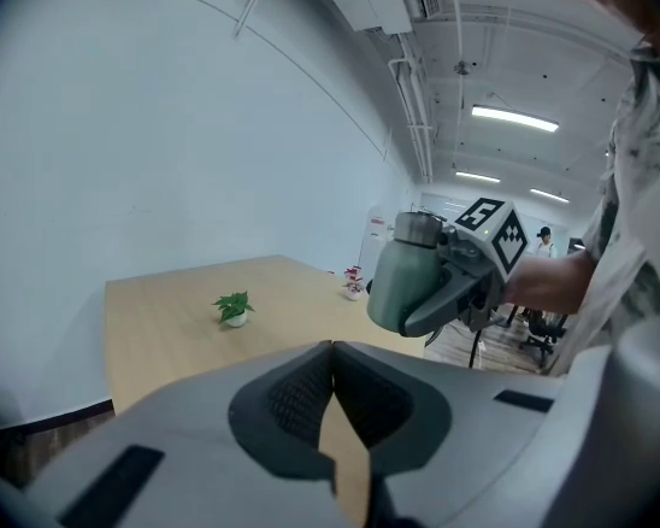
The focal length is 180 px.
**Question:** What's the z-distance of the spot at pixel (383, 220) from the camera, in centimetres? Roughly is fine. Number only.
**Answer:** 271

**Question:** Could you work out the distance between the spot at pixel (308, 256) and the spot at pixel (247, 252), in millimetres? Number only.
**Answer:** 683

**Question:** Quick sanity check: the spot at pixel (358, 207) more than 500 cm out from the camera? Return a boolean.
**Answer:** False

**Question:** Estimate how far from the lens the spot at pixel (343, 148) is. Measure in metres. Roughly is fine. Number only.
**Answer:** 1.68

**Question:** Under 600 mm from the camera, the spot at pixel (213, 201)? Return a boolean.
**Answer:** False

